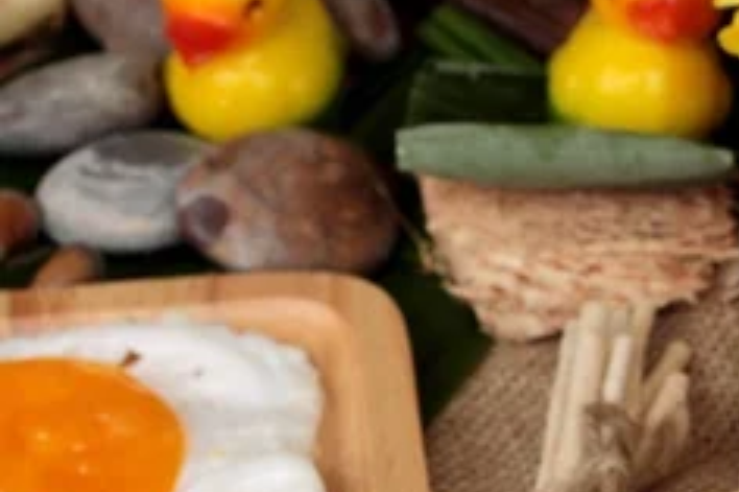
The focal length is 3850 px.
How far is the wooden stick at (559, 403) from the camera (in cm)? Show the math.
Edge pixels: (576, 319), (551, 484)
Real size ≈ 2.9 cm
Size in the image = sqrt((576 - 551)^2 + (484 - 319)^2) = 167 px
Distance from the camera = focal length * real size / size in the image = 3850 * 2.9 / 167 = 66.9 cm
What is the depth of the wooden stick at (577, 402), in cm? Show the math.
Edge pixels: (591, 302), (559, 481)
Real size ≈ 3.2 cm
Size in the image = sqrt((591 - 559)^2 + (481 - 302)^2) = 182 px
Distance from the camera = focal length * real size / size in the image = 3850 * 3.2 / 182 = 67.7 cm
